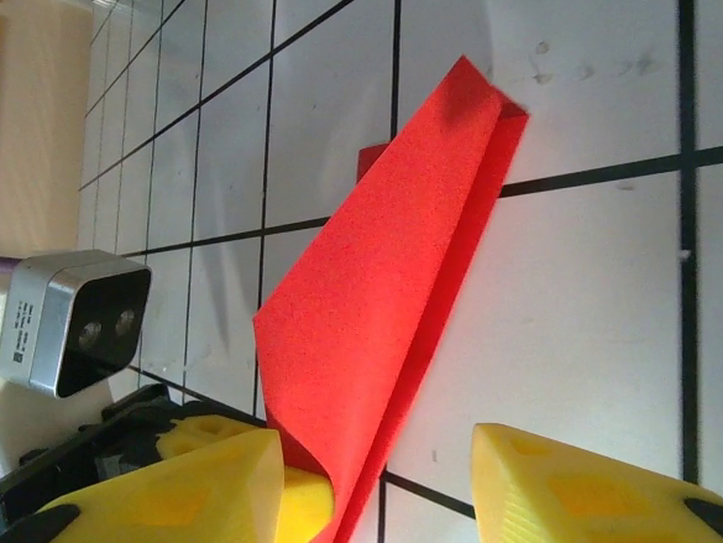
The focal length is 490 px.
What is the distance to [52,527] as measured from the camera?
0.199 ft

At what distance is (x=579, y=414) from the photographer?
12.9 cm

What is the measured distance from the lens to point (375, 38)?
20.3cm

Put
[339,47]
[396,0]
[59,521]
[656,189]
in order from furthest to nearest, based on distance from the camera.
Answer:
[339,47], [396,0], [656,189], [59,521]

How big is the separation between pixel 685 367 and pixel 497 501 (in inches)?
2.59

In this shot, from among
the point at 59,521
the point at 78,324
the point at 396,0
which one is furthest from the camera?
the point at 396,0

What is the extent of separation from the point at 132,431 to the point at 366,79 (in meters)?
0.166

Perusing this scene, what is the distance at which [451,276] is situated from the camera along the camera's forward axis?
16.2 cm

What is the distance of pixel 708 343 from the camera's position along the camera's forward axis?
10.8cm

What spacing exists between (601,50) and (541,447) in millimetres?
109

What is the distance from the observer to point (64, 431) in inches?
6.84

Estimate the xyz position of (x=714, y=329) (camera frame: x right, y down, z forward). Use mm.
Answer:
(79, 13, 107)

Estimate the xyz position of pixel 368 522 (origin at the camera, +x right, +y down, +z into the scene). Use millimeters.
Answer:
(3, 97, 187)

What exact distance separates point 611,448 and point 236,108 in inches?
10.57

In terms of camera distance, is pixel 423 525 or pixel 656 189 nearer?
pixel 656 189

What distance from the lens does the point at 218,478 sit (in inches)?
2.81

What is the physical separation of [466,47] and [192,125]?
0.250 m

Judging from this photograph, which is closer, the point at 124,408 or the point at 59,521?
the point at 59,521

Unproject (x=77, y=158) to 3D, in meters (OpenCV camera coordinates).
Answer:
(-0.419, -0.166, 0.716)

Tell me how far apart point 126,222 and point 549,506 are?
0.484m

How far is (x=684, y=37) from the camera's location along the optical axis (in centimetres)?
11.6

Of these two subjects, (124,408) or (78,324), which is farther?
(124,408)

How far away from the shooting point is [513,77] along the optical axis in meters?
0.151
